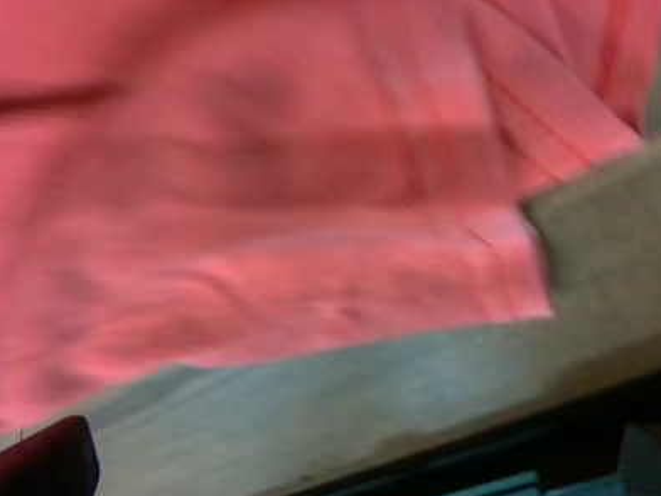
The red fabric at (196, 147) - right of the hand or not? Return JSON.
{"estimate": false}

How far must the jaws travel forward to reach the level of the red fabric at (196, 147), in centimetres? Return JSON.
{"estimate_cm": 3.8}

